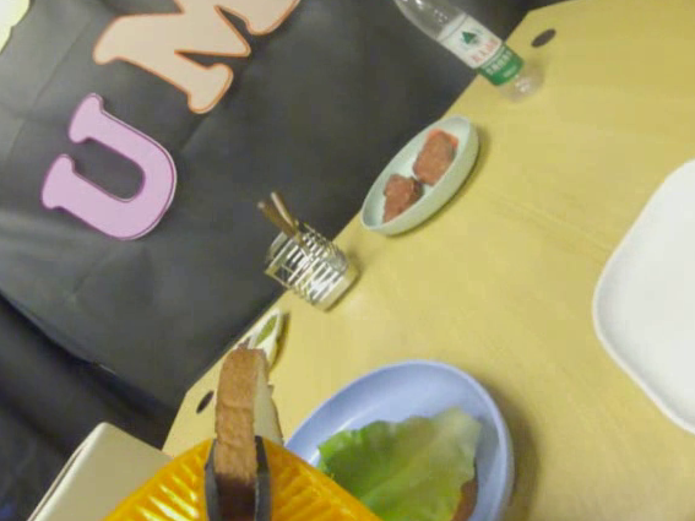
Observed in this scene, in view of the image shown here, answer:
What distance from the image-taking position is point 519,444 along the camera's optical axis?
0.170 metres

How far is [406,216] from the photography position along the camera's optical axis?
0.444 m

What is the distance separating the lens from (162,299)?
84.5cm

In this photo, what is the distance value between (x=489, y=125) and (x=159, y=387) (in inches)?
38.51

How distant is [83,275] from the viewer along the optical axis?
805 millimetres

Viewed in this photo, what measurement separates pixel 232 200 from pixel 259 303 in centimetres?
26.7

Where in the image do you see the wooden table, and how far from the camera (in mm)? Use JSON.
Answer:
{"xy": [552, 296], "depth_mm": 228}

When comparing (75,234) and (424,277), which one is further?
(75,234)

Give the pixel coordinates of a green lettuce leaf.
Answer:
[407, 468]

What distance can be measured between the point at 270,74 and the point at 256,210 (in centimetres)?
32.0

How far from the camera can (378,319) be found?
1.292 ft

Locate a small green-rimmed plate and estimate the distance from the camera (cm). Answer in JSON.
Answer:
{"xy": [423, 175], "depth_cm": 50.1}

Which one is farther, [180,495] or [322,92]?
[322,92]

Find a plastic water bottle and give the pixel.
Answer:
[463, 37]

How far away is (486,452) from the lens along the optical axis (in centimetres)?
17.3

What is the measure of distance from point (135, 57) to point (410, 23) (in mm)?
562

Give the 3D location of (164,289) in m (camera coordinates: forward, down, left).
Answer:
(0.839, 0.074, 0.410)

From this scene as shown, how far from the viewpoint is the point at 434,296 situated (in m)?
0.345

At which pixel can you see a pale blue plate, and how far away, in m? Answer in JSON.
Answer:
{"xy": [417, 394], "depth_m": 0.252}

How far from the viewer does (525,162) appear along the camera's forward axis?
36.0 centimetres

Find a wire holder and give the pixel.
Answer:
(310, 265)

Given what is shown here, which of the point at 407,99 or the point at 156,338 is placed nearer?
the point at 407,99

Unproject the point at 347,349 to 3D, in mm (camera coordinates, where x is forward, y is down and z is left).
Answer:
(399, 103, -2)
